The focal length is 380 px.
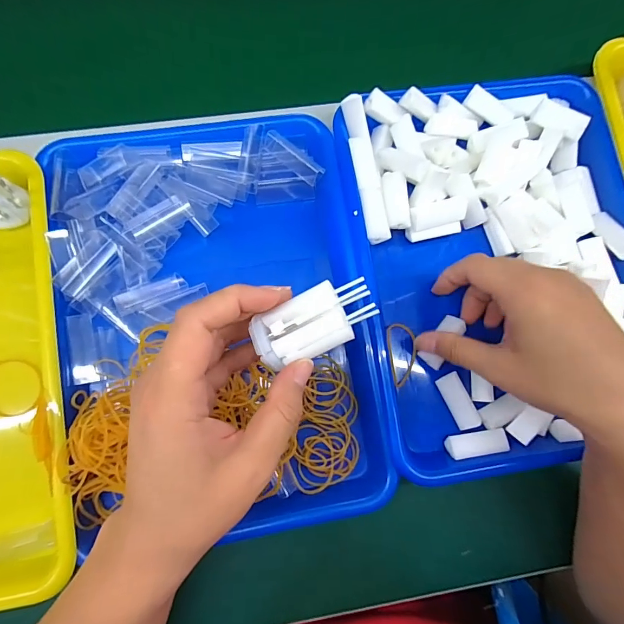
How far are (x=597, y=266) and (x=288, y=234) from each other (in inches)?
10.58

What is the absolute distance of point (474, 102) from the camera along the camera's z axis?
0.35m

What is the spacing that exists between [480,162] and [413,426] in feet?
0.77

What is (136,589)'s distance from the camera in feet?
0.64

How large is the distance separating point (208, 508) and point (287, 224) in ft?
0.80

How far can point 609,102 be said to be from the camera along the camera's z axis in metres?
0.35

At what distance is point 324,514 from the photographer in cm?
28.9

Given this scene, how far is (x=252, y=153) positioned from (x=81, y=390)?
235mm

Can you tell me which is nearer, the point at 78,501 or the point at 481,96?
the point at 78,501

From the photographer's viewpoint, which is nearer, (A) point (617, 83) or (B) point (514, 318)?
(B) point (514, 318)

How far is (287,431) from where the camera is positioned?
209 millimetres

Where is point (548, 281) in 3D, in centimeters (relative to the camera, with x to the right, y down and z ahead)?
(15.3, -1.9, 25.1)

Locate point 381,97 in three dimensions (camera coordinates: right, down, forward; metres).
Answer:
(0.059, -0.182, 0.334)

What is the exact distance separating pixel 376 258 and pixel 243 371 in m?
0.15

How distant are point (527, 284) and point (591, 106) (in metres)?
0.22

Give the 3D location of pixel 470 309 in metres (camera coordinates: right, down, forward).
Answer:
(0.135, -0.002, 0.328)

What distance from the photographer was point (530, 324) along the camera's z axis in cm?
25.0

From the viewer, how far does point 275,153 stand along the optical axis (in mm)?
331

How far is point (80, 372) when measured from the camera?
0.957 feet

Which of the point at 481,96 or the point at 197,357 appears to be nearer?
the point at 197,357

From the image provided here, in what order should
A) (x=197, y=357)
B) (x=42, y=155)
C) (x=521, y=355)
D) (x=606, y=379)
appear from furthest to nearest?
(x=42, y=155) → (x=521, y=355) → (x=606, y=379) → (x=197, y=357)

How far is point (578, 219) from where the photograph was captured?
336 mm

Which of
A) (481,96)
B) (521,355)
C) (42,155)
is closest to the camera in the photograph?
(521,355)
